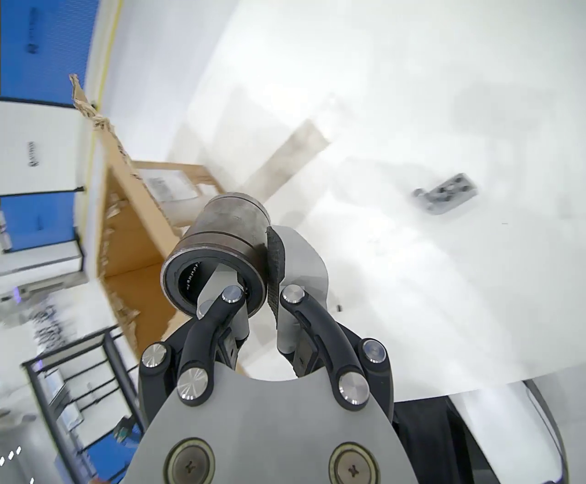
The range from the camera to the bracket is 0.197 m.
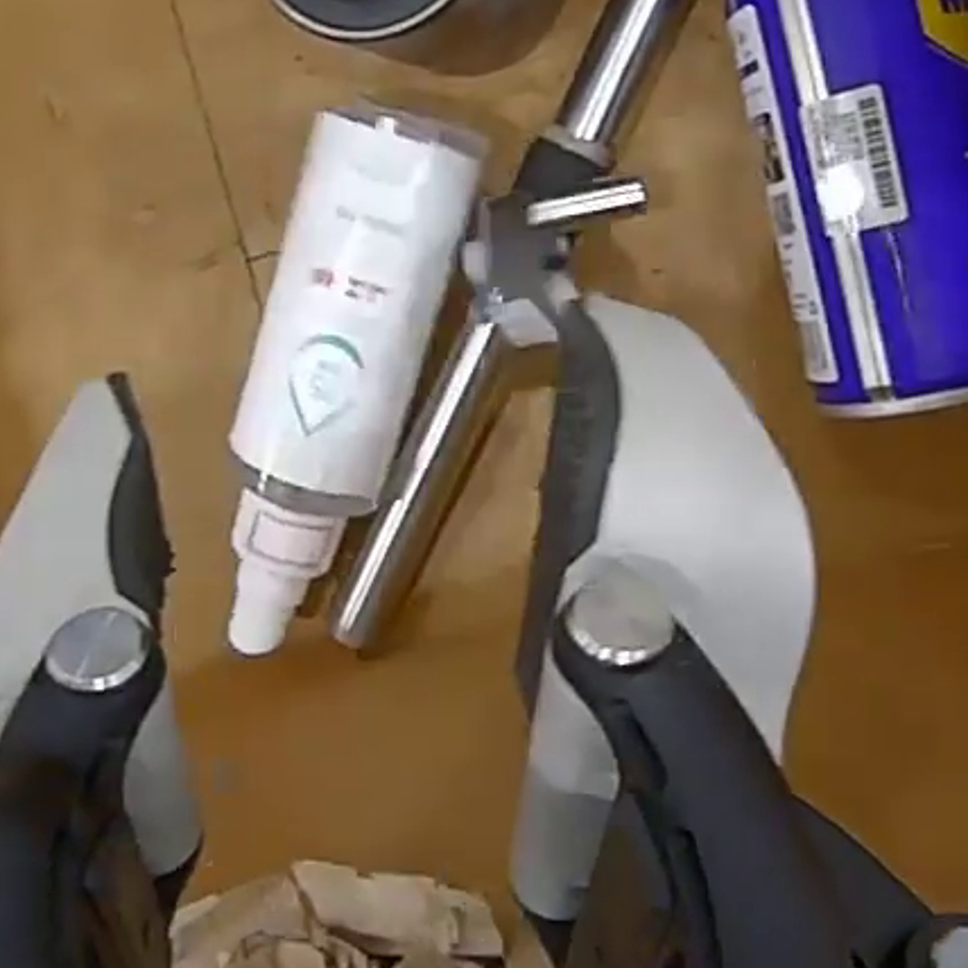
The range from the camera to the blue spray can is 0.200 m.
